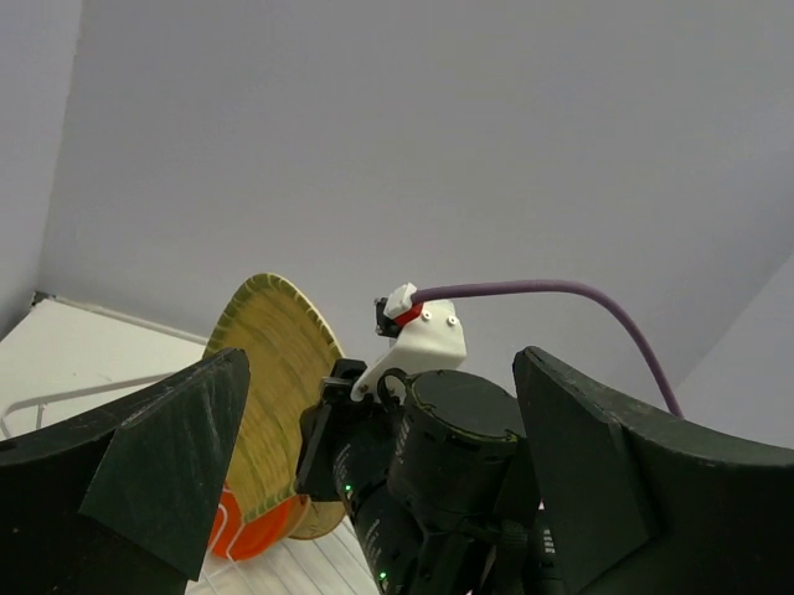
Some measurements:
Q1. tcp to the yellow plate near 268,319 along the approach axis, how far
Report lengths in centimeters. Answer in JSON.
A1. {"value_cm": 17.1}

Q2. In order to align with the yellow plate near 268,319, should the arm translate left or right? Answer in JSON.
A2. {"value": "left"}

